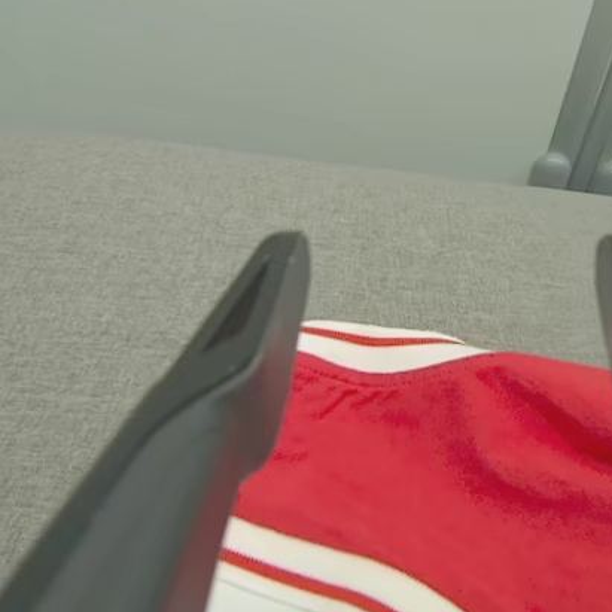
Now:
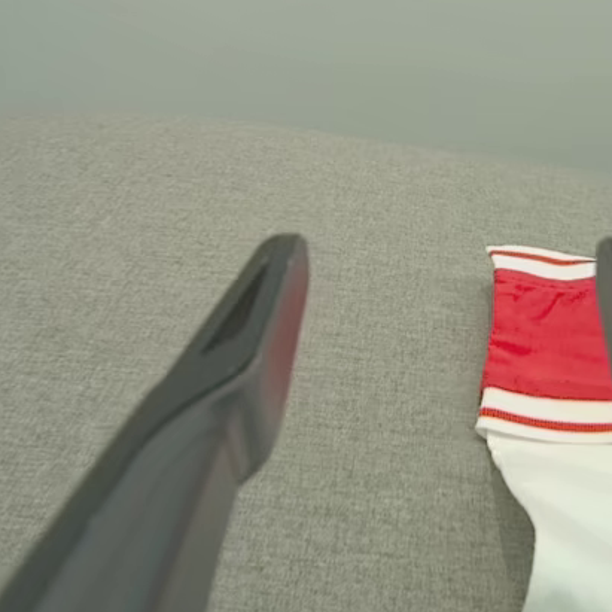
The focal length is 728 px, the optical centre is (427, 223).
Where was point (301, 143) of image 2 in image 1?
[164, 173]
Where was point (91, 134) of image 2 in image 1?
out of view
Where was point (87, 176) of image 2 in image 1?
out of view
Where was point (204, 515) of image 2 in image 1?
on the gripper
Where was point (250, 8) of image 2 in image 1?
out of view
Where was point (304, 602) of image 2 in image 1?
out of view
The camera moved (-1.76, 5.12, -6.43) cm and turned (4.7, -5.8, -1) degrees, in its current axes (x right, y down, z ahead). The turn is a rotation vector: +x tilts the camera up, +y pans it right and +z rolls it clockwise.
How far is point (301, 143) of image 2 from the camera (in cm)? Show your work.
Same point in image 1: (164, 173)
Lens distortion: small
Without the rotation = (164, 173) rotated by (-4.7, 5.8, 1) degrees = (246, 230)
Parallax in y = 230 - 143 = 87 px
Pixels from centre = 230 - 223 = 7 px
Depth = (focal length * move down - pixels from centre * move ahead) / parallax = (728 * 5.12 - 7 * (-6.43)) / 87 = (3727.36 - (-45.01)) / 87 = 3772.37 / 87 = 43.4 cm
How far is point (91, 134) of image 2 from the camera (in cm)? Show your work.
Same point in image 1: out of view, so can't triangulate
Depth by eye: about 41.2 cm
